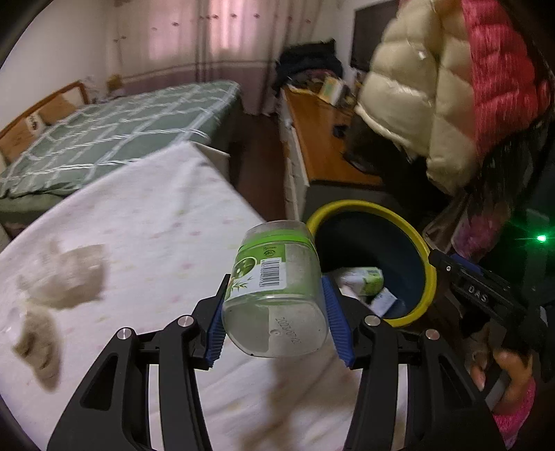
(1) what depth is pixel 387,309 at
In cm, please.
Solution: Approximately 35.2 cm.
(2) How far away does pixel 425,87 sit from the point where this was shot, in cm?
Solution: Somewhere near 24.5 cm.
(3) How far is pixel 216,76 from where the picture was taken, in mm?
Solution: Pixel 216,76 sits about 2156 mm away.
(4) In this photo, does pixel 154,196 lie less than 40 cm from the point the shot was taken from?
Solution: Yes.
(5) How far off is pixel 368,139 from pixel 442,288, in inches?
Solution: I'd say 20.2 in.
